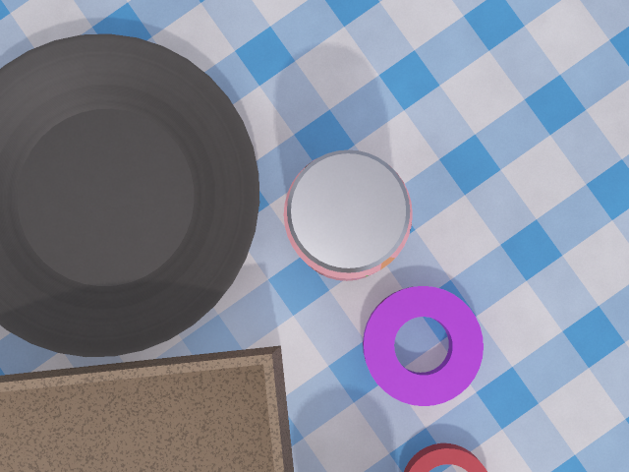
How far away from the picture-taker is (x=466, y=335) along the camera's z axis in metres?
0.528

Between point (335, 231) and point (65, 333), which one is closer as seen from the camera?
point (335, 231)

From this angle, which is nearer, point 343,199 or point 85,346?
point 343,199

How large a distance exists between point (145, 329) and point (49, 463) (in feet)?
0.315

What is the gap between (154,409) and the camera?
546mm

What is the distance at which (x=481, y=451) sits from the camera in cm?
54.3

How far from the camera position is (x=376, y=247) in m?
0.439

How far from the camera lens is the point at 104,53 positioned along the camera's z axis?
0.543 m

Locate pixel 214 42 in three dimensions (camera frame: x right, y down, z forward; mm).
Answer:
(-58, -112, 561)

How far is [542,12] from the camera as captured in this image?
557mm

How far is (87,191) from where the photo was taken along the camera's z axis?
1.815 feet

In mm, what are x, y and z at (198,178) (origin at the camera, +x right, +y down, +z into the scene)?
(-66, -33, 550)

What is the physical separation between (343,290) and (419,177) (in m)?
0.078

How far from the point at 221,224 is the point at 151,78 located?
0.092 m

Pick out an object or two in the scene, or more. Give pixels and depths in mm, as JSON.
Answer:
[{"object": "plate", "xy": [118, 195], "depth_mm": 553}]

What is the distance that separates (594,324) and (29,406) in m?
0.323

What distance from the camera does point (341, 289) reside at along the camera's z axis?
1.805 ft
